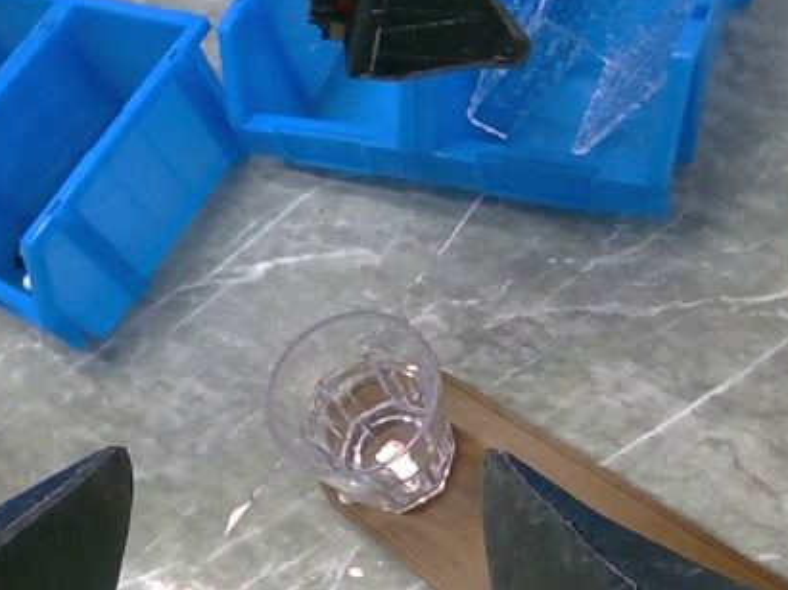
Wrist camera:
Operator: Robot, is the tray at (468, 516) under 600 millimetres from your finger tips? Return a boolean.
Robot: true
